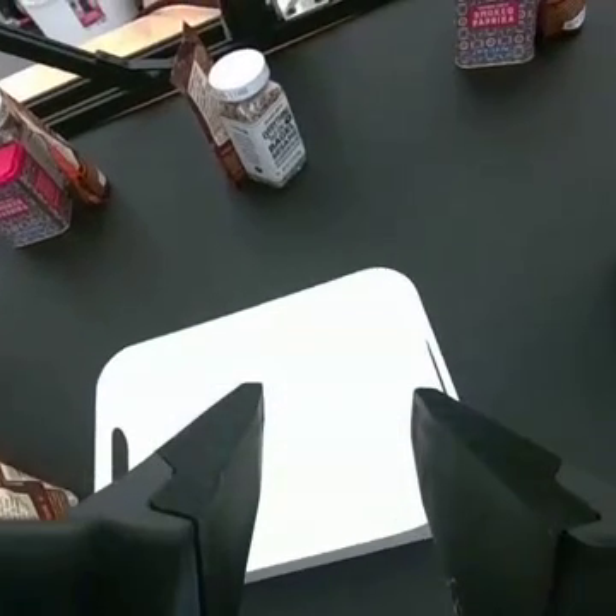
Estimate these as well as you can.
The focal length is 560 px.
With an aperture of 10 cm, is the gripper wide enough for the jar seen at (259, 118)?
Yes.
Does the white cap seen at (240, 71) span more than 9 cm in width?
No.
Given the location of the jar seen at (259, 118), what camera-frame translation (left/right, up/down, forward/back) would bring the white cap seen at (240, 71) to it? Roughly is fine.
Right 1 cm, down 3 cm, forward 1 cm.
